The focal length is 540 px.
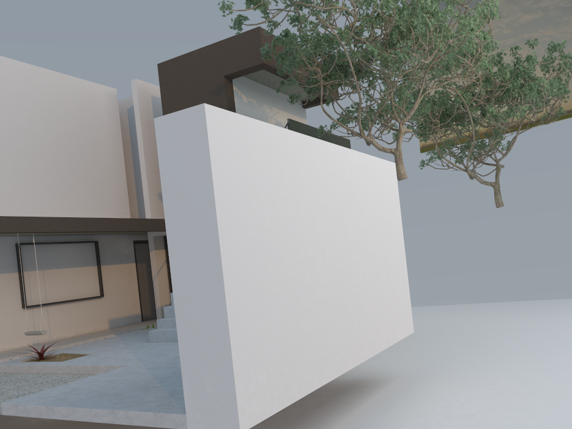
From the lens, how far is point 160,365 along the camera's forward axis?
6.29m

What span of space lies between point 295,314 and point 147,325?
7578mm

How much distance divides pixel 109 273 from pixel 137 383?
771 cm

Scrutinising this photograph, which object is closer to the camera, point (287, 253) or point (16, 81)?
point (287, 253)

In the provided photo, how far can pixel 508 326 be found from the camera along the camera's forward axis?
10.8 meters

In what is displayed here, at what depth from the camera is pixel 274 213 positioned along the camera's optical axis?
14.9 feet

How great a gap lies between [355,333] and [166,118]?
2.99 meters

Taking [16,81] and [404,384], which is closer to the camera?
[404,384]

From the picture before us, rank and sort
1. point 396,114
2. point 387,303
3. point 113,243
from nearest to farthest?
1. point 387,303
2. point 396,114
3. point 113,243

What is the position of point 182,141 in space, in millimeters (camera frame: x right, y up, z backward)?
(-755, 533, -4008)

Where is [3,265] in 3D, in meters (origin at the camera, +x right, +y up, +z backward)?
(-5.44, -0.98, -10.39)

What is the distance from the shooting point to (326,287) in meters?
5.21

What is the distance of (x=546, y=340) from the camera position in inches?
352

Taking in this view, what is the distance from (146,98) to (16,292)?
18.1 ft

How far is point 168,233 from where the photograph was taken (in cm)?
407

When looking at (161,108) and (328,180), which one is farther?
(161,108)

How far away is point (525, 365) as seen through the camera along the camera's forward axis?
24.2 feet

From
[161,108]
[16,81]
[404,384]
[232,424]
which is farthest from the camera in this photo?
[161,108]

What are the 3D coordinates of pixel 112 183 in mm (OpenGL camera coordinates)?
(-4156, 727, -13095)

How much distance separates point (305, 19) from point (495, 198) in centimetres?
849

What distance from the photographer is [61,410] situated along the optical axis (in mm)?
4667

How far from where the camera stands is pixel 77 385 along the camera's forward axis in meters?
5.59

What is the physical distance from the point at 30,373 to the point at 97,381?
94.9 inches
